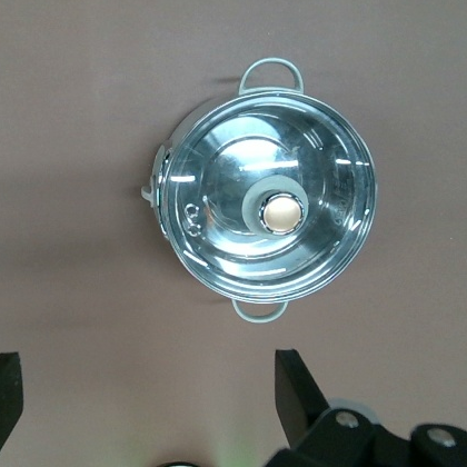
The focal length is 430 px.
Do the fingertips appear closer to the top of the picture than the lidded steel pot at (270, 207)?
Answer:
No.
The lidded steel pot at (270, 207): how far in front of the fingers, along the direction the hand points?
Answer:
It's 27.4 cm.
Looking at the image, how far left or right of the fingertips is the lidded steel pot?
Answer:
Roughly 10.7 cm right.
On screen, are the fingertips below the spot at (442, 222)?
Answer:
Yes.
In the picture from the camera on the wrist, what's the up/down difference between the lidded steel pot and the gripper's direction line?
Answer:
Nudge it 2.3 cm up.
